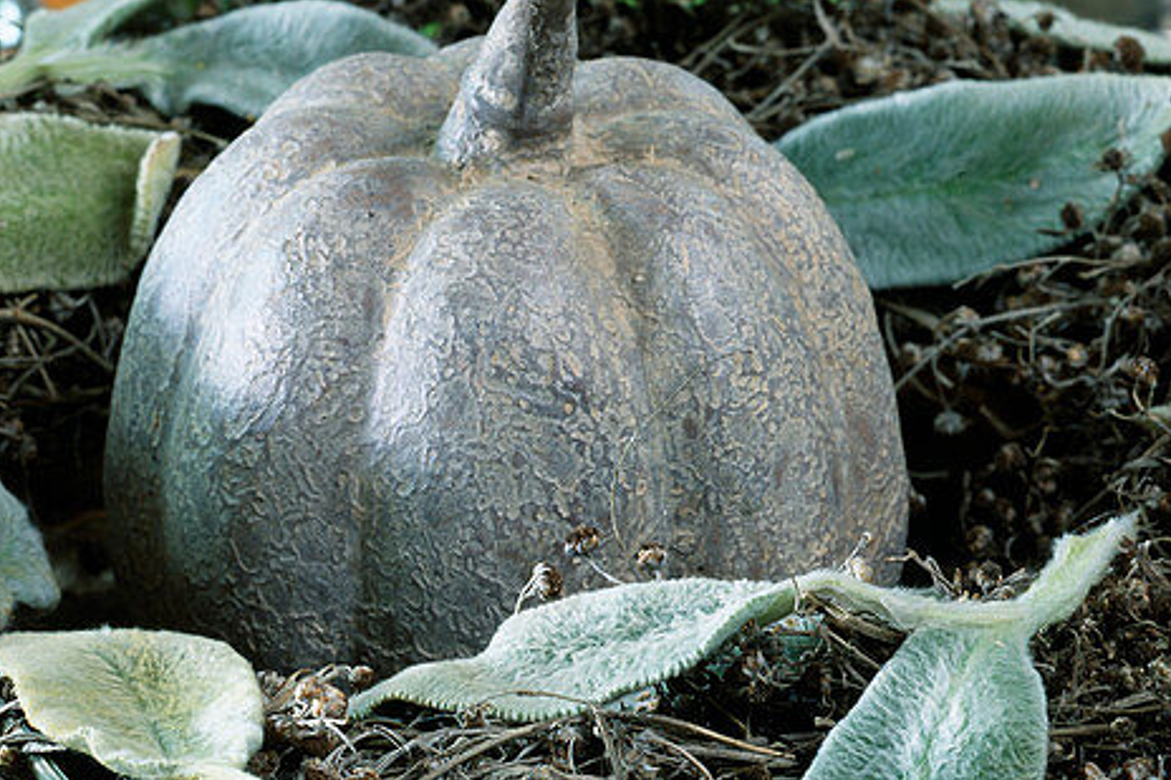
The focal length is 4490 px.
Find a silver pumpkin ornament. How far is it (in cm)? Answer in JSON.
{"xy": [493, 352], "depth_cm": 52.1}
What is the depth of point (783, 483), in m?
0.533
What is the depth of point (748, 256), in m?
0.533
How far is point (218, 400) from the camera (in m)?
0.534
